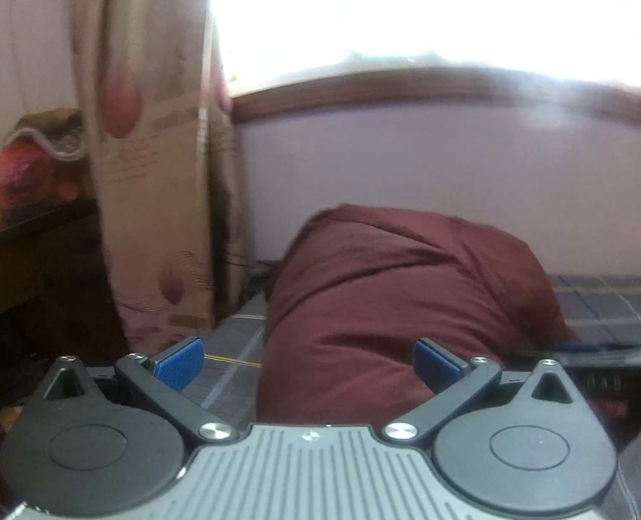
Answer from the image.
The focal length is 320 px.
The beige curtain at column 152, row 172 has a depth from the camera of 18.4 in.
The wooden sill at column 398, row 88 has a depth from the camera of 19.6 in.
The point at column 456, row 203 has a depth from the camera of 20.3 in.
